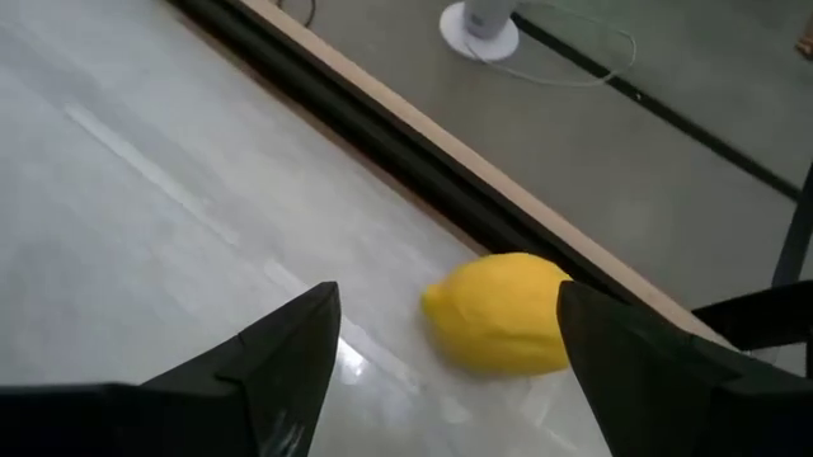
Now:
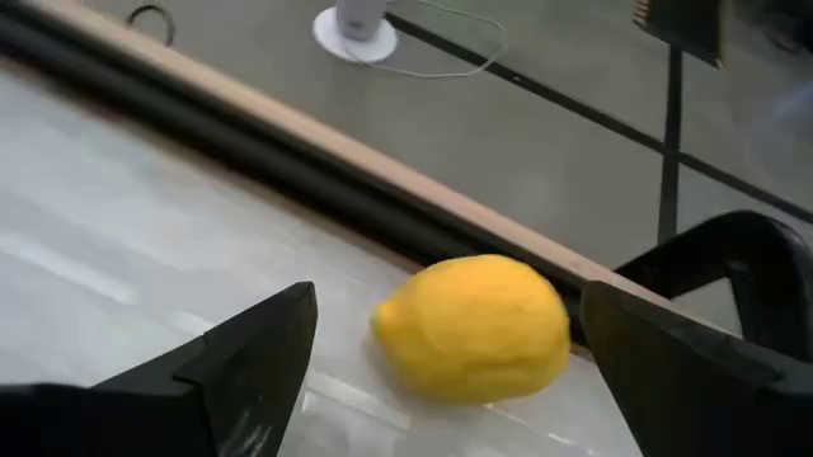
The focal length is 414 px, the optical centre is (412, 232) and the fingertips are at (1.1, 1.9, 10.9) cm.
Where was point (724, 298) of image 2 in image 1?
[800, 358]
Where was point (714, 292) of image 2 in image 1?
[789, 350]
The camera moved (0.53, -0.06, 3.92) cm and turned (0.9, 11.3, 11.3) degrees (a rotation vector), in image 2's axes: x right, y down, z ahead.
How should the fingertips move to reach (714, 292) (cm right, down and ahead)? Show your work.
Match in image 1: (789, 350)
Lens distortion: small
Corrected for the turn = (789, 350) rotated by (-0.9, -11.3, -11.3) degrees = (675, 281)
Shift in x = 675 - 714 = -39 px
Pixels from centre = 675 - 412 = 263 px
Depth = (focal length × move right - pixels from centre × move ahead) / shift = (414 × 0.53 - 263 × 3.92) / (-39) = (219.42 - 1030.96) / (-39) = -811.54 / (-39) = 20.8 cm
Right of the camera ≈ 15.4 cm
Down from the camera ≈ 3.1 cm
Offset = (right, down, depth) - fingertips = (15.4, 3.1, 20.8) - (1.1, 1.9, 10.9) = (14.3, 1.2, 9.9) cm
Is that point where the fingertips would close? no
